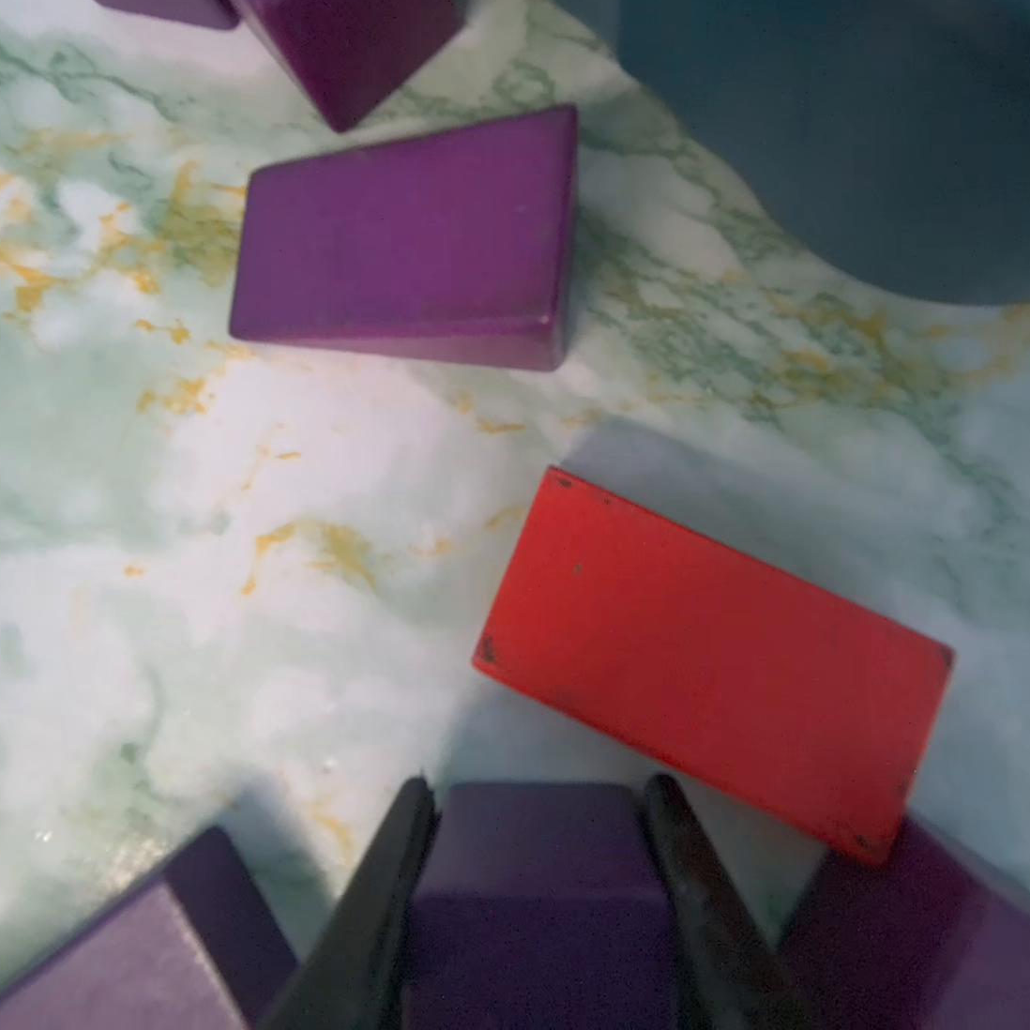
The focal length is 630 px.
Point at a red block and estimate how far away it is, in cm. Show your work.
Position in the image: (753, 680)
Edge pixels: (507, 572), (919, 761)
Size in the image = √((919 - 507)² + (761 - 572)²) = 453 px
Actual size ≈ 6.1 cm
Distance from the camera = focal length · actual size / size in the image = 630 · 6.1 / 453 = 8.5 cm
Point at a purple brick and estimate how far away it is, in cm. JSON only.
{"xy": [402, 242], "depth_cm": 9.9}
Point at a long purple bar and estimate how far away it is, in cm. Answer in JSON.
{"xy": [184, 957], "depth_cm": 9.0}
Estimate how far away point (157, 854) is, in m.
0.106
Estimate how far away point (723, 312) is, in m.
0.108
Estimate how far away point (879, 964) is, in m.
0.078
